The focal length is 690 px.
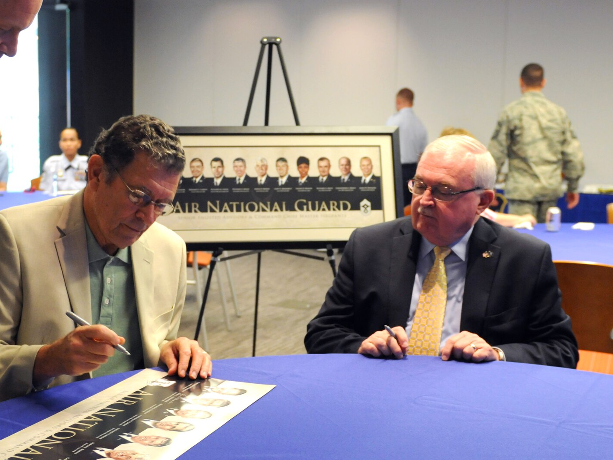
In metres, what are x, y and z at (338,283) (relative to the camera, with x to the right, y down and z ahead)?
(0.10, 0.17, 2.21)

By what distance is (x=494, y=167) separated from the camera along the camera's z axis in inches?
86.3

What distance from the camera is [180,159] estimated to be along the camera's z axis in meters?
1.66

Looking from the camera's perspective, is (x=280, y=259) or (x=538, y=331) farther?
(x=280, y=259)

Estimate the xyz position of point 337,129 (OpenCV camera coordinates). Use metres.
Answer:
(0.14, -0.47, 3.27)

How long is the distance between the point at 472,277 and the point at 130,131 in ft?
3.56

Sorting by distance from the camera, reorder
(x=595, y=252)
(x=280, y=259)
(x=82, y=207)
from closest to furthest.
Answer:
(x=82, y=207)
(x=595, y=252)
(x=280, y=259)

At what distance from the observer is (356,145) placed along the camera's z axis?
10.7 feet

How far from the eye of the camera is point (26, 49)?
10361 millimetres

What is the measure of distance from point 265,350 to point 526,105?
3242 millimetres

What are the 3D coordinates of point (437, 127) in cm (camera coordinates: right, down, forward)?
(173, -135, 931)

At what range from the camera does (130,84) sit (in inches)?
438

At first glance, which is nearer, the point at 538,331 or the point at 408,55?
the point at 538,331

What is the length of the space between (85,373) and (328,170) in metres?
1.95

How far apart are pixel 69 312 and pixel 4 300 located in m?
0.19

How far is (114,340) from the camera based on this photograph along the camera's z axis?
4.13ft

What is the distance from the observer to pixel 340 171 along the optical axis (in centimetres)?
323

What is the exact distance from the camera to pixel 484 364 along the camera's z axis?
66.1 inches

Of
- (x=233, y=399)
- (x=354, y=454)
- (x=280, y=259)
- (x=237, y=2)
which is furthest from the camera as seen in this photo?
(x=237, y=2)

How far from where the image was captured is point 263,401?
1.36 meters

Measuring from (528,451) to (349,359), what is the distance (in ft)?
1.89

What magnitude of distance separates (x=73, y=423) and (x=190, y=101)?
1003cm

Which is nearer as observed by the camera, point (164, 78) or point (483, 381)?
point (483, 381)
